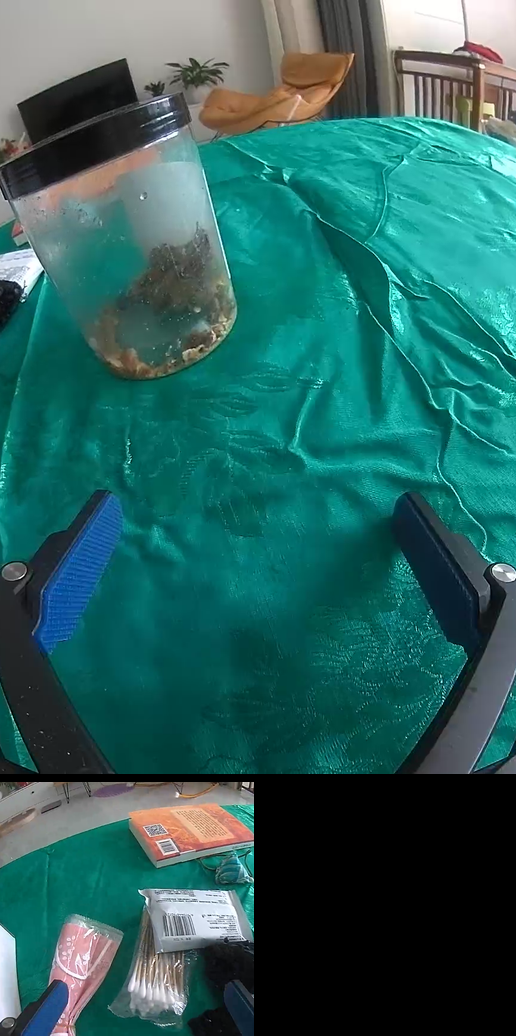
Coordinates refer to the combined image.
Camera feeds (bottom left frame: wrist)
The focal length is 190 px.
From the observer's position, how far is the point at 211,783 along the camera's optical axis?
6.239 ft

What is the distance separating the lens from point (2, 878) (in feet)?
1.160

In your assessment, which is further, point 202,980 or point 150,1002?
point 202,980

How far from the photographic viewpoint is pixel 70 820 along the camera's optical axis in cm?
168.6

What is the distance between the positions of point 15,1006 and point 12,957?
0.227 feet

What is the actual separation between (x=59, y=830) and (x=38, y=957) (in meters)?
1.655

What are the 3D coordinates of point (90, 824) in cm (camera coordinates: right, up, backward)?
(-32.7, 74.7, -155.9)

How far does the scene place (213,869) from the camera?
266mm

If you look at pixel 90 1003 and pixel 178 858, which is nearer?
pixel 90 1003

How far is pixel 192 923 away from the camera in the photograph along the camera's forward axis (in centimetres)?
18.5

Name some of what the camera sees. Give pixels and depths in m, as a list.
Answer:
- grey plastic packet (197, 920): 0.189 m
- orange book (193, 832): 0.292 m
- small teal pouch (232, 870): 0.227 m
- green tablecloth (86, 875): 0.303 m

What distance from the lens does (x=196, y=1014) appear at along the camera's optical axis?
0.157 meters

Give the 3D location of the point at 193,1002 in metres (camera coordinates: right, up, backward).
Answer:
(0.064, -0.092, -0.165)

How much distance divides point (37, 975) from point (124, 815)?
1.613 m

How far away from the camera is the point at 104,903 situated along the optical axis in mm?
260

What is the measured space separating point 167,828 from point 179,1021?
0.944 ft

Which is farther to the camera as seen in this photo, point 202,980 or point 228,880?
point 228,880

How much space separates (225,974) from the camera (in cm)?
15.3
